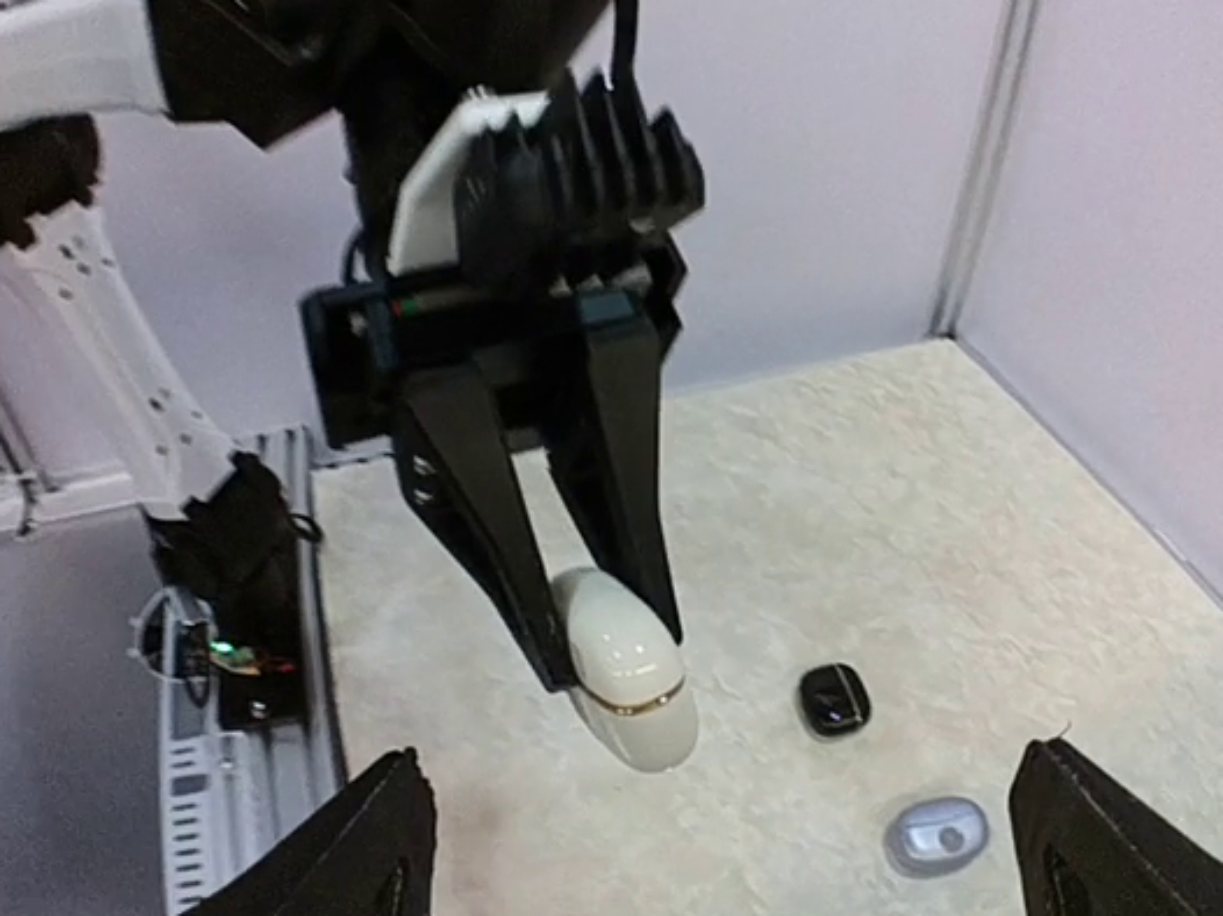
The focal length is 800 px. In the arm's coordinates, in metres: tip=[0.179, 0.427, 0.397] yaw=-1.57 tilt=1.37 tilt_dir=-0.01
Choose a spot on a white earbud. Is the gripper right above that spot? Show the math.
White earbud: pixel (635, 705)
Where the gripper would land: below the picture
Offset right in the picture ~ -0.015 m
Offset up in the picture ~ 0.044 m
Picture right, in the arm's axes = (cos(yaw), sin(yaw)) = (cos(-1.57), sin(-1.57)) = (0.001, -1.000)
Picture up, in the arm's axes = (-sin(yaw), cos(yaw)) = (1.000, 0.001)
Move = offset right * picture right + offset up * picture up = -0.015 * (0.001, -1.000) + 0.044 * (1.000, 0.001) = (0.044, 0.015) m
New position = tip + move = (0.179, 0.427) + (0.044, 0.015) = (0.223, 0.442) m
Distance to move = sqrt(0.044**2 + 0.015**2) = 0.046 m
Lined up (within 0.02 m)? 0.046 >= 0.02, so no
